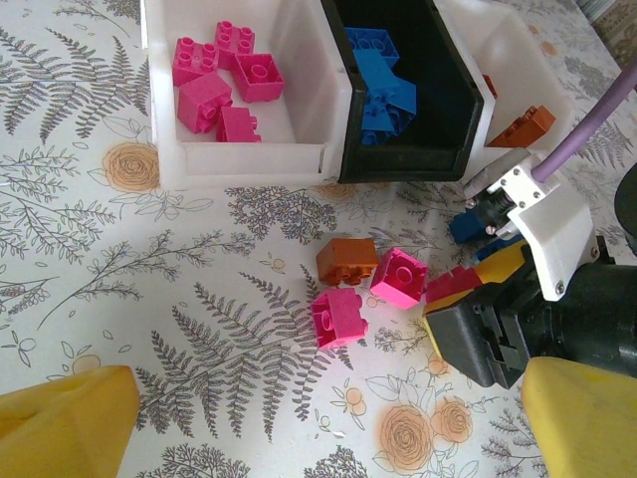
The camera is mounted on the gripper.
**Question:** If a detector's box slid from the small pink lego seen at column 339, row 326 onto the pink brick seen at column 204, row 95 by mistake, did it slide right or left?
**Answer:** left

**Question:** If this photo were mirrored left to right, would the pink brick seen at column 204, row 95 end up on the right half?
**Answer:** yes

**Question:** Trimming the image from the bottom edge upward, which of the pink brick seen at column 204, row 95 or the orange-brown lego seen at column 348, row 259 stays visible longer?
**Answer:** the pink brick

